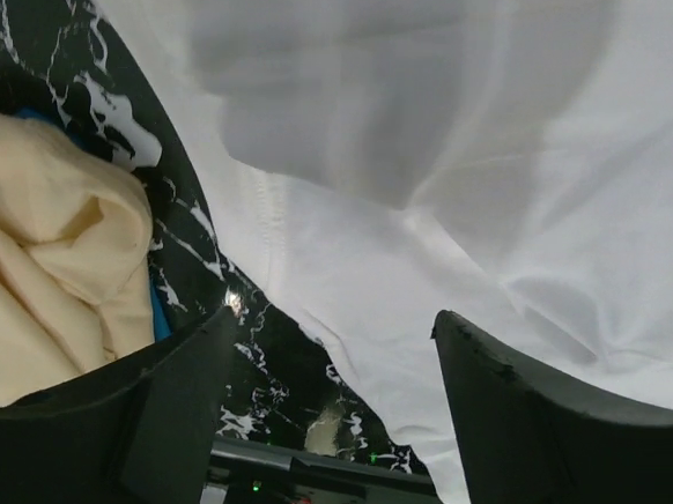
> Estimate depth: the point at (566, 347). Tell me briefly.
0.206m, roughly.
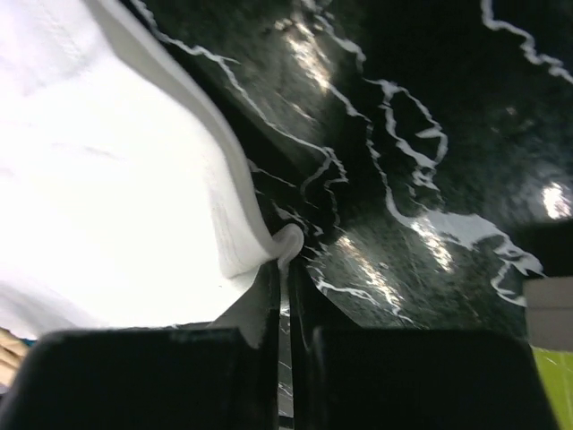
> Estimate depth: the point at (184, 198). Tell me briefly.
0.134m, roughly.
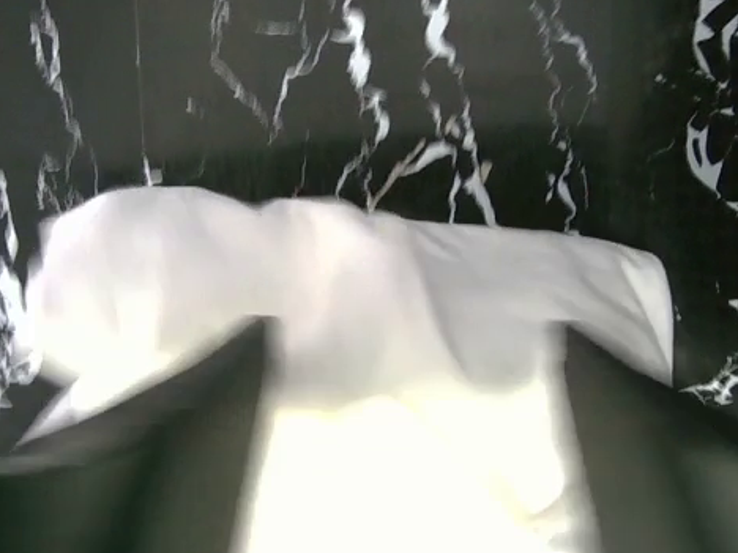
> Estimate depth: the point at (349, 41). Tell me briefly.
0.248m, roughly.
